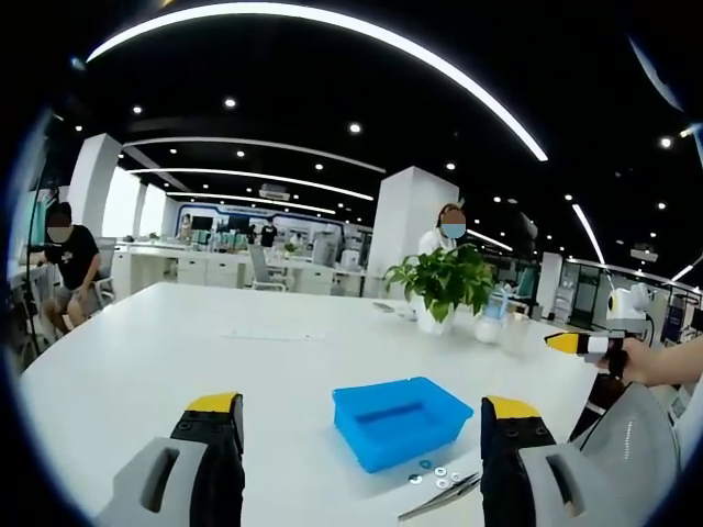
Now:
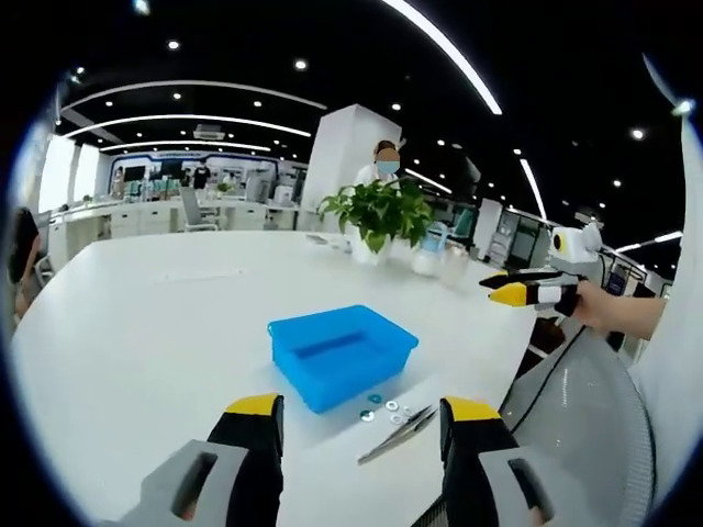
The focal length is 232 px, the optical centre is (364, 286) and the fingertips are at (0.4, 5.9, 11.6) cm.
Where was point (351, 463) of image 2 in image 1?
[392, 518]
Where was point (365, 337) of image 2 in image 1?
[423, 407]
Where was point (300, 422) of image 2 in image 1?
[351, 478]
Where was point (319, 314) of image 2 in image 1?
[381, 384]
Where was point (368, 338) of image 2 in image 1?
[426, 409]
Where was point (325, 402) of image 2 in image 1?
[378, 464]
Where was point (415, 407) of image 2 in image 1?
[463, 474]
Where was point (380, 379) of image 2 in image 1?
[433, 446]
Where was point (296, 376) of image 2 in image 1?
[354, 439]
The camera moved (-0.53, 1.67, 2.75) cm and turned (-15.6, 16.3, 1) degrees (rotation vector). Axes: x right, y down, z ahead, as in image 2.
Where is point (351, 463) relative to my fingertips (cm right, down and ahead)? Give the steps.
In image 1: (392, 518)
Lens distortion: too large to triangulate
Depth by eye ~ 17.1 cm
Right of the camera ~ -1.2 cm
Down from the camera ~ 16.5 cm
From the fingertips = (right, down, depth) - fingertips = (-1.2, 16.5, 17.1) - (0.4, 5.9, 11.6) = (-1.6, 10.6, 5.5) cm
Is that point where the fingertips would close? no
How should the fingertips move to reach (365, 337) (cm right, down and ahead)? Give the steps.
In image 1: (423, 407)
Lens distortion: too large to triangulate
Depth by eye ~ 37.6 cm
Right of the camera = (x - centre x) * depth / focal length = (365 - 364) * 37.6 / 232 = 0.2 cm
Down from the camera = (y - centre y) * depth / focal length = (337 - 286) * 37.6 / 232 = 8.3 cm
From the fingertips = (right, down, depth) - fingertips = (0.2, 8.3, 37.6) - (0.4, 5.9, 11.6) = (-0.2, 2.4, 26.0) cm
Is that point where the fingertips would close? no
